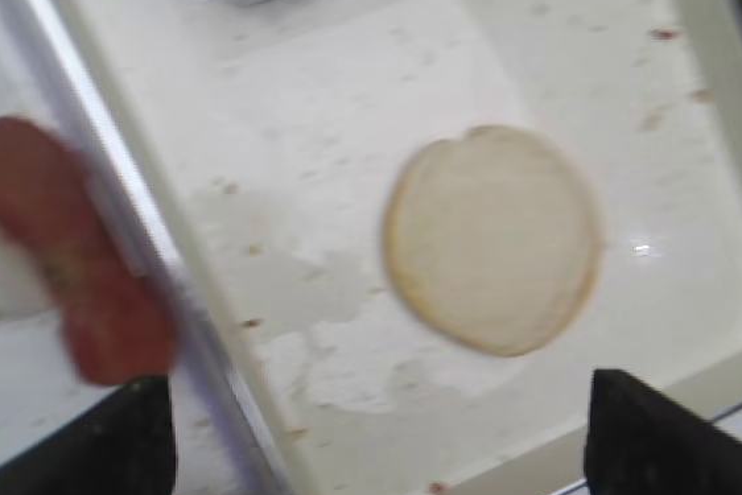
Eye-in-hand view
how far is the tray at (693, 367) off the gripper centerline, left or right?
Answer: right 0.145 m
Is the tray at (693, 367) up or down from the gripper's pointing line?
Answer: down
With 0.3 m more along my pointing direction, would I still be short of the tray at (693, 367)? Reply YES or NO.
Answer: NO
